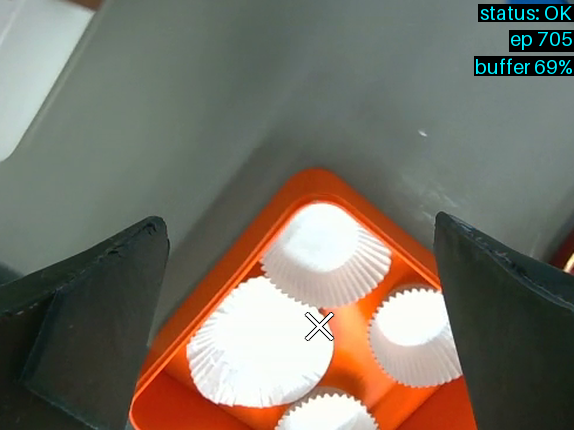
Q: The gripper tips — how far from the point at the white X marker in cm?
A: 17
